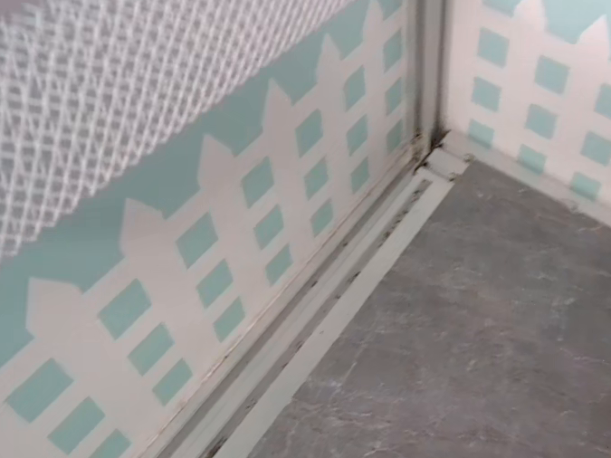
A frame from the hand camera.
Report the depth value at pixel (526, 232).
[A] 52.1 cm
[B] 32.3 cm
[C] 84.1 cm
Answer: A
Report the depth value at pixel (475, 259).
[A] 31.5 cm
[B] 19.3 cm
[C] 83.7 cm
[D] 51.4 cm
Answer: D
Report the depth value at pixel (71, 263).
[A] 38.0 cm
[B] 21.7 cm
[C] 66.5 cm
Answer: A
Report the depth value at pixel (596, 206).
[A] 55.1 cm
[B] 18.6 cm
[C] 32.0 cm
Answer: A
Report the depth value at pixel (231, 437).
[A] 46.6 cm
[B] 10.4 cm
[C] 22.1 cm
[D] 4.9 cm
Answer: A
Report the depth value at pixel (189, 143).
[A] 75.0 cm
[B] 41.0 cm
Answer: B
